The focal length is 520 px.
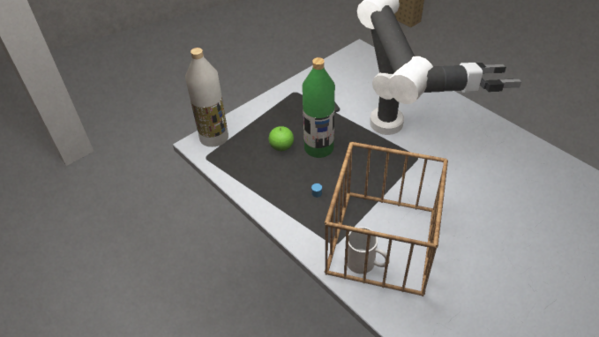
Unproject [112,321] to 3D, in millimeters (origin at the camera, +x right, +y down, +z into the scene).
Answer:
(-743, 608, 2133)

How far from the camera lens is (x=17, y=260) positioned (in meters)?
2.347

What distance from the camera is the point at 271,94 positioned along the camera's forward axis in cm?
172.1

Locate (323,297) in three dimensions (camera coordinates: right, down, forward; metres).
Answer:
(0.100, 0.533, 2.165)

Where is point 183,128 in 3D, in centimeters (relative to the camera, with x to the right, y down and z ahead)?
(-64.3, -22.4, 289.9)

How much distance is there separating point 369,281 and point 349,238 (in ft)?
0.359

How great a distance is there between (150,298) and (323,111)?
1259 mm

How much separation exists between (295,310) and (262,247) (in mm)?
341

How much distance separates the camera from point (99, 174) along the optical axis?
2683 mm

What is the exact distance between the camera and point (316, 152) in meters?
1.500

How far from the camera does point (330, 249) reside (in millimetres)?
1258

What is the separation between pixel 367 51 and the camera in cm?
187.6

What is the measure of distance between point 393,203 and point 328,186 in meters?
0.187

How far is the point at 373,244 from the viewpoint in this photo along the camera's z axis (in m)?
1.243

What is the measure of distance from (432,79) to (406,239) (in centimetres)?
37.2

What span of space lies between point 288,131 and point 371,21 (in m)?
0.393

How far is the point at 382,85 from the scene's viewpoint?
1.454 metres

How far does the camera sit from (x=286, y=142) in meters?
1.495
